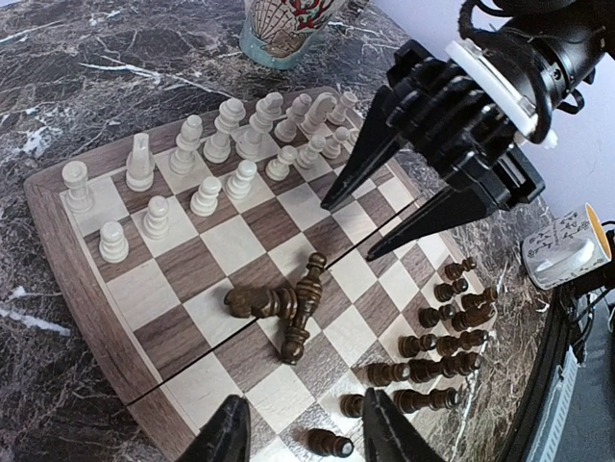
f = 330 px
sideways and up-down TCP shift to the patterned cup at pixel (288, 29) - 0.6 inches to the left and 6.0 inches up.
Fingers up or down in cam image for the board at pixel (54, 226) - Up.
sideways alignment to the board at pixel (54, 226) - 5.4 inches to the left.
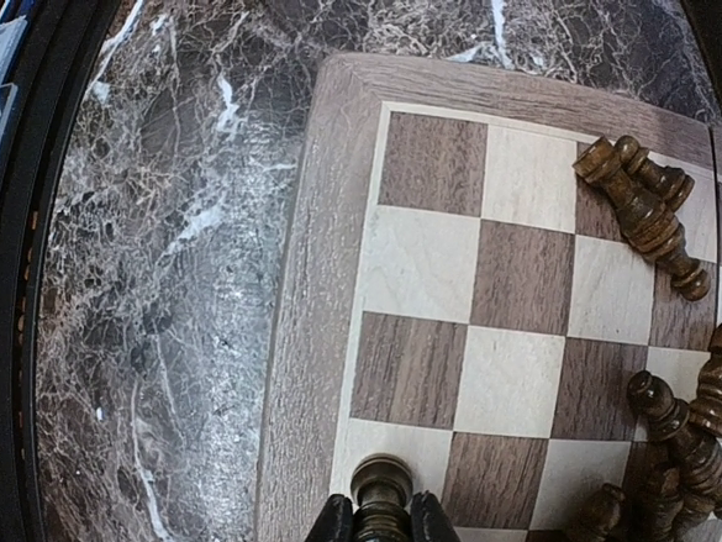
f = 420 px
sideways and up-down TCP shift to the board at pixel (304, 308) - 0.9 inches to the left and 1.3 inches up.
